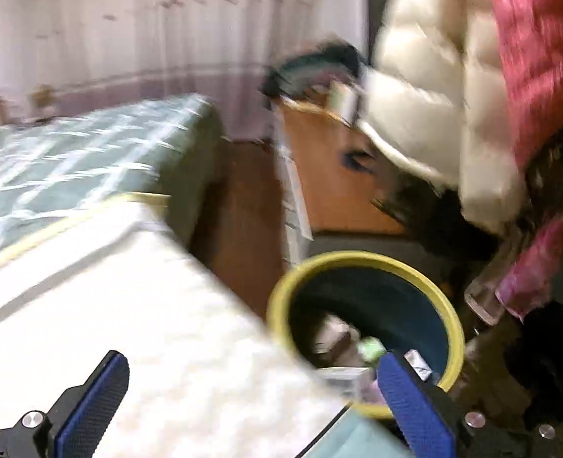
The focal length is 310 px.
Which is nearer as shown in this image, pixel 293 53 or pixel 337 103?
pixel 337 103

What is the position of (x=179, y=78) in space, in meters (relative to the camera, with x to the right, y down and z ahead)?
(-0.922, -1.467, 2.561)

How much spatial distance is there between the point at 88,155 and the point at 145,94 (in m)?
1.902

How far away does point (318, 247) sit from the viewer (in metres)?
0.707

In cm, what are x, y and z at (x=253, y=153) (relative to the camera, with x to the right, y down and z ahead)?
(-24.5, -69.2, 273.0)

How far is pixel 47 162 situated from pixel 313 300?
1335 millimetres

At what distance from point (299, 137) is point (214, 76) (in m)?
1.800

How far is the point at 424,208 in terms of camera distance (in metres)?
0.545

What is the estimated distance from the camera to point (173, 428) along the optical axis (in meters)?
0.167

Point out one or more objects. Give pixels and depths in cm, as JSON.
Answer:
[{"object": "bin", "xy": [459, 336], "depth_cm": 30.7}, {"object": "white mattress", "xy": [103, 341], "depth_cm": 21.7}]

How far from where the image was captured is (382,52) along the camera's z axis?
1.597 feet

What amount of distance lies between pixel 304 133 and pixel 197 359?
1263 mm

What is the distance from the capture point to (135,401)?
7.02 inches

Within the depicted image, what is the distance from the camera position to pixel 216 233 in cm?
168.3

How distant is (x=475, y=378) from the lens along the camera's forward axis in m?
0.443

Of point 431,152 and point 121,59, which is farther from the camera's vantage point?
point 121,59

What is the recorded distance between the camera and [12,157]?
1.197m

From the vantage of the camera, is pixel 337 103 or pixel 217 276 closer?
pixel 217 276
